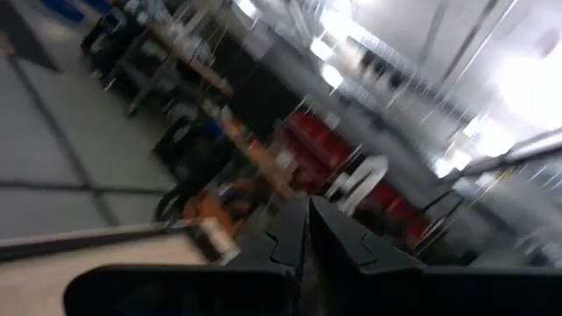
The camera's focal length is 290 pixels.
Input: For this image, determine the depth of point column 69, row 120. Report lengths in m.
Output: 2.37
Input: How far off is point column 539, row 226 from point column 69, row 120 in m?
Output: 4.94
Input: Which is closest to the camera between point column 512, row 108 and point column 388, row 90?
Output: point column 512, row 108
Input: Tell me the distance between point column 512, row 108 and point column 549, row 195. Report lengths in m.
Output: 1.24
Input: Compute the norm of the vector from point column 306, row 206 to point column 388, row 90. Report lengths in m.
Output: 4.11
Input: What's the z-distance of point column 549, row 195 from the camera in m?
Output: 3.12
